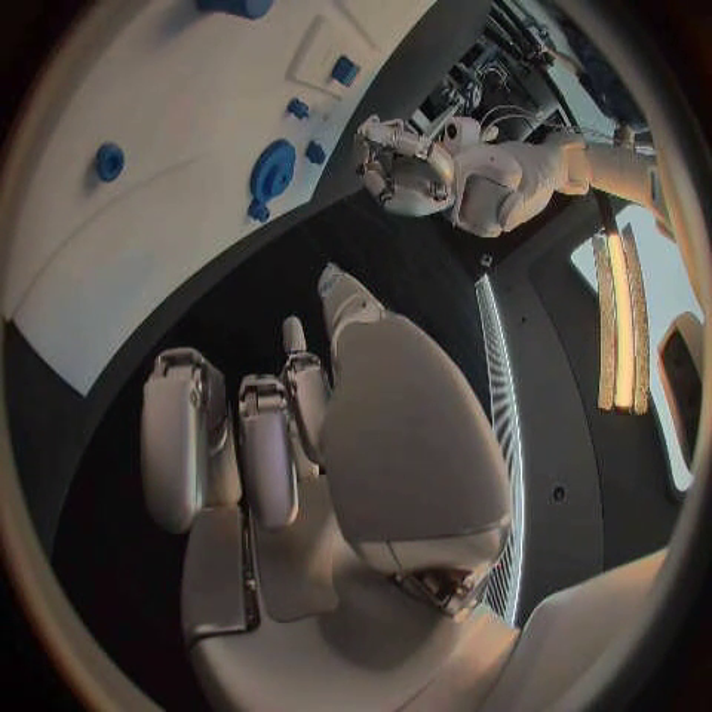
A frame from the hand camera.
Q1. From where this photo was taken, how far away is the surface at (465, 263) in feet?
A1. 8.2 feet.

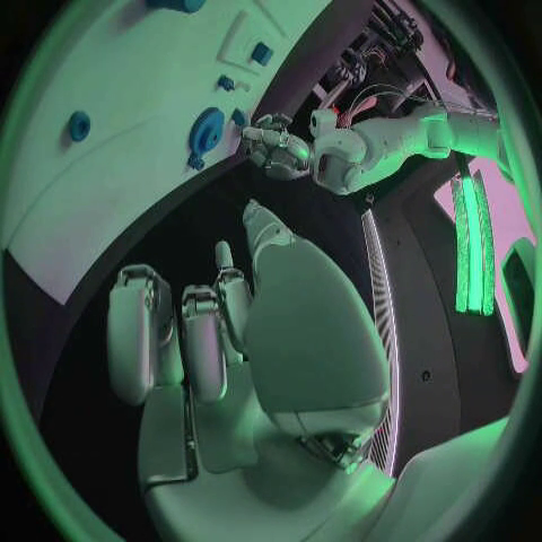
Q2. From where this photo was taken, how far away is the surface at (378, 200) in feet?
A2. 7.3 feet.

